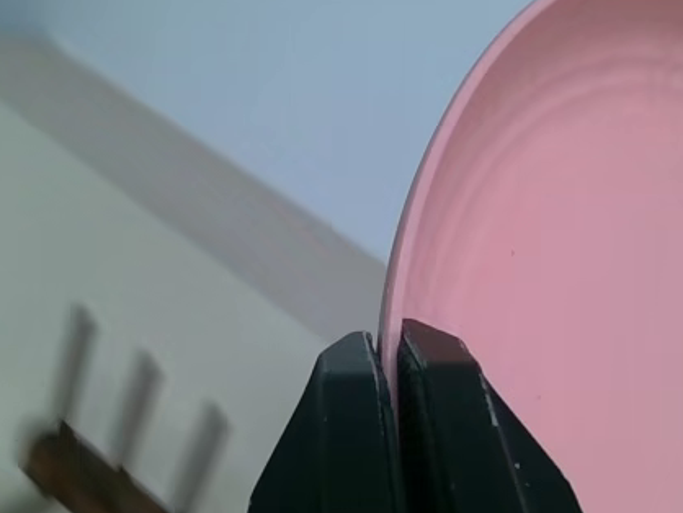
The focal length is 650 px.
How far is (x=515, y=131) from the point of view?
0.13m

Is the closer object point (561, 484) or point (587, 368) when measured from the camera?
point (561, 484)

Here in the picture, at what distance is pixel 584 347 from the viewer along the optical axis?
133 millimetres

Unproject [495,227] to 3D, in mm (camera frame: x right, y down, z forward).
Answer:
(31, -6, 131)

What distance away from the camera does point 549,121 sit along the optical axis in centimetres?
14.0

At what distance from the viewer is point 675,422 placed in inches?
5.42

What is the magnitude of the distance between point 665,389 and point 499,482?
0.09 m

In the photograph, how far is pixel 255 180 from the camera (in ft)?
2.25

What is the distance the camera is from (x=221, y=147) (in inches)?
27.28

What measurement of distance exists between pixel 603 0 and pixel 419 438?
104 millimetres

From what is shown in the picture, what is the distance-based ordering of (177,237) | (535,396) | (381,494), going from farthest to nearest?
(177,237), (535,396), (381,494)

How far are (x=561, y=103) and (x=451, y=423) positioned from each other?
94 mm

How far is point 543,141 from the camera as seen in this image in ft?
0.46

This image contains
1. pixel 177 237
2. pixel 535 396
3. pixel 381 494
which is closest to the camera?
pixel 381 494

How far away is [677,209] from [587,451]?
0.209ft

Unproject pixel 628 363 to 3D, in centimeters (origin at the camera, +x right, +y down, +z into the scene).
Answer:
(6.1, 2.3, 13.7)

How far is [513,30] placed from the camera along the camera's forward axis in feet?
0.39

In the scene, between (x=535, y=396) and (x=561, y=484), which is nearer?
(x=561, y=484)

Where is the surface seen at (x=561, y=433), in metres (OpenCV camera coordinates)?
(0.044, 0.035, 0.126)

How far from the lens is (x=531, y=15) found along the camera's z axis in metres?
0.12

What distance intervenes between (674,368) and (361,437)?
4.02 inches

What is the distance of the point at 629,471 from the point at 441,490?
0.09 meters
